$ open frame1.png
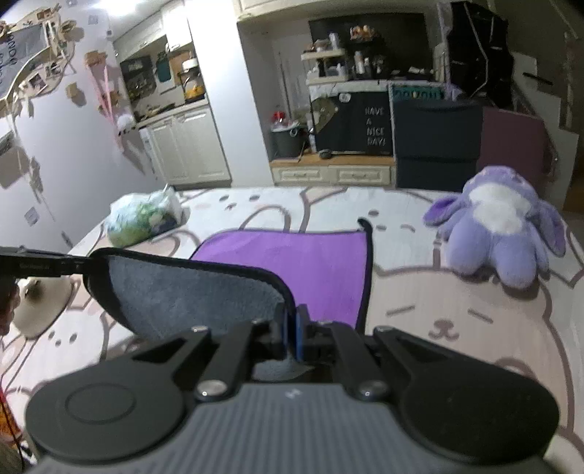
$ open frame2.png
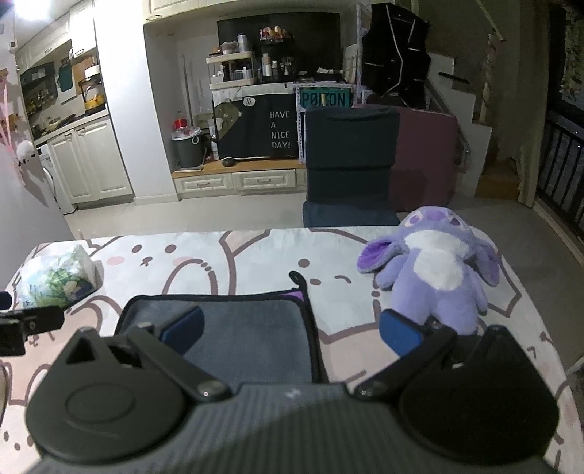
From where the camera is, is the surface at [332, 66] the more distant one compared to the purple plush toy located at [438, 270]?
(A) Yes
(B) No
(A)
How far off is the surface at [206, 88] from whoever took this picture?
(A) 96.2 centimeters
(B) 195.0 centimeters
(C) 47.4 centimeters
(B)
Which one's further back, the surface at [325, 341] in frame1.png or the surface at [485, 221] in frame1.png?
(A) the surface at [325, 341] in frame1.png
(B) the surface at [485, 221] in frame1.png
(B)
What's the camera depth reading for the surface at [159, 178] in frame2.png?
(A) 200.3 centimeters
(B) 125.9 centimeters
(A)
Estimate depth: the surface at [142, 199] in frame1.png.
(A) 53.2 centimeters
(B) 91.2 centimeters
(A)
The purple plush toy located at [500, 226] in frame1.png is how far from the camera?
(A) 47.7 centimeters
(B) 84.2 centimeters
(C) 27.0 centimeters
(C)
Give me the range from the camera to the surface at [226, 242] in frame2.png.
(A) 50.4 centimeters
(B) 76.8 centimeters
(A)
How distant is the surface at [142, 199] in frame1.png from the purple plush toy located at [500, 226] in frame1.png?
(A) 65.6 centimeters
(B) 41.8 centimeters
(A)
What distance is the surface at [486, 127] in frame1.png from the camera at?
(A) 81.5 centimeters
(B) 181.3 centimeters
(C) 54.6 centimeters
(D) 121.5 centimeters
(D)
